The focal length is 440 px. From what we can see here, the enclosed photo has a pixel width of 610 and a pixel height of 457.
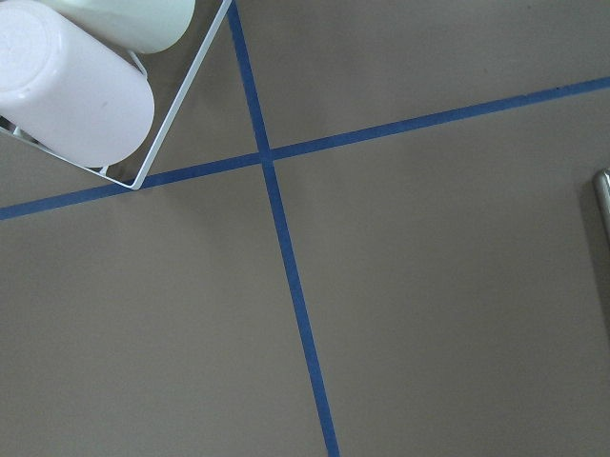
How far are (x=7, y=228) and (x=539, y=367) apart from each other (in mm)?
463

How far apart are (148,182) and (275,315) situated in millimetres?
155

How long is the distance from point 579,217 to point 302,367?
27.3 centimetres

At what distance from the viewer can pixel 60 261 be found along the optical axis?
366mm

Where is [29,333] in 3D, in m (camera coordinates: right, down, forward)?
(-0.226, 0.084, 0.362)

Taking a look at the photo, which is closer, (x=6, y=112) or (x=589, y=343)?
(x=6, y=112)

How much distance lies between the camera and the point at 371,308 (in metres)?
0.375

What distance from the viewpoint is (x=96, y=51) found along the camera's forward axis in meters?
0.237

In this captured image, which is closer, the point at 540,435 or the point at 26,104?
the point at 26,104

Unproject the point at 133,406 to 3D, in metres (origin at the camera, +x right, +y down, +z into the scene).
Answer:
(-0.140, 0.143, 0.363)

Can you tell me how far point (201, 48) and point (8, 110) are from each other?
7.65 inches

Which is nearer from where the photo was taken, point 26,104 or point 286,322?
point 26,104

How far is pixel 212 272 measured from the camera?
371 mm

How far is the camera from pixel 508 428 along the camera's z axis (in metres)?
0.375

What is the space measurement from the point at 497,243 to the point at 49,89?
343mm

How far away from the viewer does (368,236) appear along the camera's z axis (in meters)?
0.377

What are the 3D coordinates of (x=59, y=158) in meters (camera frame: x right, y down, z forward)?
(-0.205, -0.061, 0.370)

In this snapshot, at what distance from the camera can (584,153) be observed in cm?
38.8

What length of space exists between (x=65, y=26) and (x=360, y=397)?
1.081 feet

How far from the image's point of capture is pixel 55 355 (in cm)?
36.2

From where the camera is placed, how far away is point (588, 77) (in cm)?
39.2
